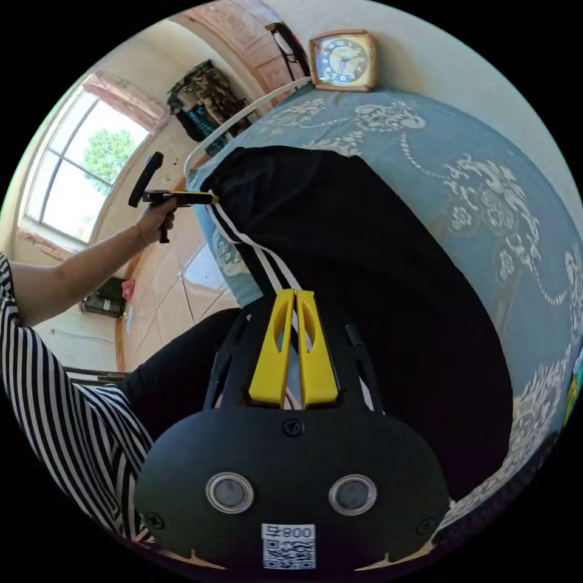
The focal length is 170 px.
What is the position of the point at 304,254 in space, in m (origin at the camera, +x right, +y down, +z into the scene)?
(0.024, -0.070, 0.283)

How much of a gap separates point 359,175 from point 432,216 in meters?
0.161

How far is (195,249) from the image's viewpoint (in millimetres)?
1573

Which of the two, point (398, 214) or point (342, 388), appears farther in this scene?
point (398, 214)

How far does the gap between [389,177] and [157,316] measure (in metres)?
2.355

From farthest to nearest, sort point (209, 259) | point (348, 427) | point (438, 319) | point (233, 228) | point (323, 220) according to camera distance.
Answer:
point (209, 259) > point (233, 228) > point (323, 220) > point (438, 319) > point (348, 427)

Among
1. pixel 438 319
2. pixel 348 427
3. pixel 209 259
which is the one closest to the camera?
pixel 348 427

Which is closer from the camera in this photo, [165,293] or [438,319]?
[438,319]

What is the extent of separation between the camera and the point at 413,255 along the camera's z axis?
21.4 cm

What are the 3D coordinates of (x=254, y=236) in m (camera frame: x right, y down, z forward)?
(-0.075, -0.123, 0.337)

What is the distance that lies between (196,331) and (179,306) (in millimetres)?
1446

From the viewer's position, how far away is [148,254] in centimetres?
236.2

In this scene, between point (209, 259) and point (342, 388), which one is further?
point (209, 259)

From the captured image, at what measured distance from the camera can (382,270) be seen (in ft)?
0.753

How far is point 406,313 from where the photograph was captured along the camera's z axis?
211mm

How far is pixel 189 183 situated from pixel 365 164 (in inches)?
32.93

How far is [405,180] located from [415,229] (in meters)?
0.137

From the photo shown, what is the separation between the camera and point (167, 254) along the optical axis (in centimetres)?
190.1

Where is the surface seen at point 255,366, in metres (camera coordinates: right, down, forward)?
(-0.015, 0.031, 0.070)

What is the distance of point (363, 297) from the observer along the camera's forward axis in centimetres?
24.0

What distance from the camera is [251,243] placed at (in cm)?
33.8

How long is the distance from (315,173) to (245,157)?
28.5 cm

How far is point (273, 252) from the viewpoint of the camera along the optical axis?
0.314m
